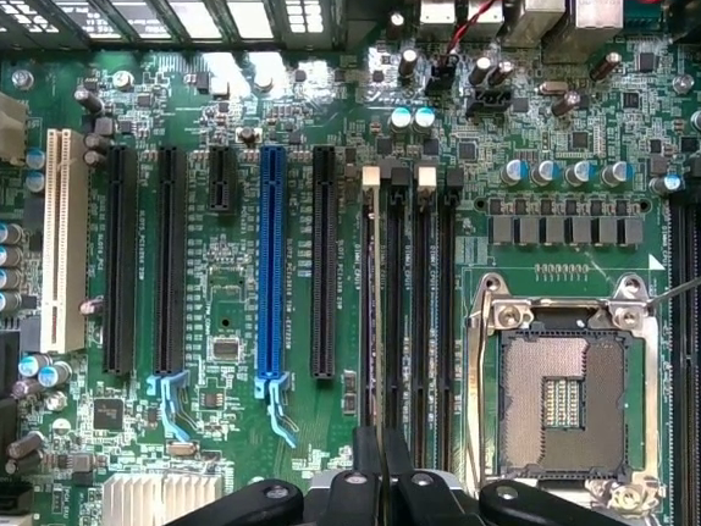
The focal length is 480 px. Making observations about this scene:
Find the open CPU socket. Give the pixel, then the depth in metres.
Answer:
[562, 398], 0.192 metres

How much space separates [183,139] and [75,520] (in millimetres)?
161

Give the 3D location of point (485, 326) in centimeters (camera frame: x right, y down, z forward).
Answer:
(5.4, 2.5, 19.2)

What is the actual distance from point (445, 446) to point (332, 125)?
0.450 feet

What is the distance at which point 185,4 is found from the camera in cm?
16.8

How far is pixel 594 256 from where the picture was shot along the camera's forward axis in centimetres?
19.5

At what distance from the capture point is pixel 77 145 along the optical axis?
18.3cm

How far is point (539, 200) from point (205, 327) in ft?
0.474

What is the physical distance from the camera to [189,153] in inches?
7.71

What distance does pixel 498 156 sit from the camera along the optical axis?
0.644 feet

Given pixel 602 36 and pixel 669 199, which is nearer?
pixel 602 36

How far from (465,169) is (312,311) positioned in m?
0.085

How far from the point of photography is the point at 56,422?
0.191m

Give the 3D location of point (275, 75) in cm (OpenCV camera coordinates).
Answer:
(-3.1, -7.8, 19.8)

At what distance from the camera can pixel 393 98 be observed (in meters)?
0.197

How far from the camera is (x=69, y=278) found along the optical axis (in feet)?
0.596
